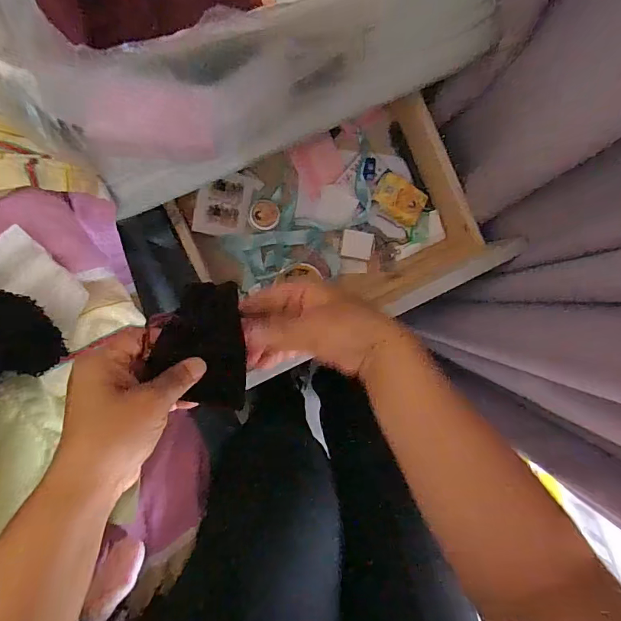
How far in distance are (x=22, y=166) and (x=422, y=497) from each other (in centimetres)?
39.6

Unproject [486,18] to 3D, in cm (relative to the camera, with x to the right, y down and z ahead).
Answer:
(17.7, -29.4, 42.7)

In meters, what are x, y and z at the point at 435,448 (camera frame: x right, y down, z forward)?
(0.094, 0.104, 0.334)

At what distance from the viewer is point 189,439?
0.39 metres

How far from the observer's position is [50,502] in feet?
0.80

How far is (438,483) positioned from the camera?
329 mm

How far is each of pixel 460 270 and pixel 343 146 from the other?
0.23 meters

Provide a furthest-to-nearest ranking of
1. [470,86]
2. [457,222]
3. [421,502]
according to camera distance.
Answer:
1. [457,222]
2. [470,86]
3. [421,502]

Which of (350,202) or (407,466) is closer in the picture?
(407,466)

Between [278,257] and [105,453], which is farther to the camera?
[278,257]

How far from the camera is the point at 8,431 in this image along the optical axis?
11.79 inches

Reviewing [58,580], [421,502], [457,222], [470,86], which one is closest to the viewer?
[58,580]

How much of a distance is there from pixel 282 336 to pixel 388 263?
27.3cm

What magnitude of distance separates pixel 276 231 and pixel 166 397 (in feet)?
0.96

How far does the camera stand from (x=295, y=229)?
1.766 ft

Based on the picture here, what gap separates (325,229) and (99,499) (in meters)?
0.38

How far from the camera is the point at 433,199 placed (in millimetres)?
565

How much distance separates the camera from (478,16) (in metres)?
0.43

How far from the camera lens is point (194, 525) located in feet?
1.26

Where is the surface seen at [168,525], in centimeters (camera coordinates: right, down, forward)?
(-12.1, 18.2, 37.0)

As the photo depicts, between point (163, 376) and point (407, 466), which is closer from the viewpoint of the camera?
point (163, 376)

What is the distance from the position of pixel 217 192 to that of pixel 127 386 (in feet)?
0.95

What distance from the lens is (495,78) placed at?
438mm
